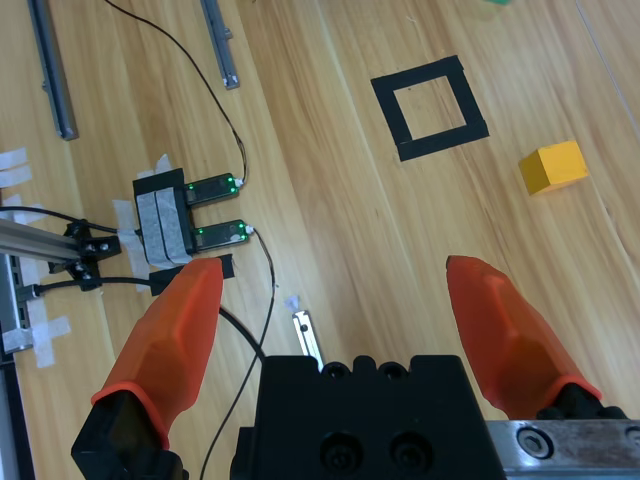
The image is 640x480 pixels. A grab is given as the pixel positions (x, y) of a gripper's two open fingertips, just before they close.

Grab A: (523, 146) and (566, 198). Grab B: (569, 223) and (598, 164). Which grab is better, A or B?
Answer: A

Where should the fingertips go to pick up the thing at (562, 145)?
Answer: [[506, 167], [584, 179]]

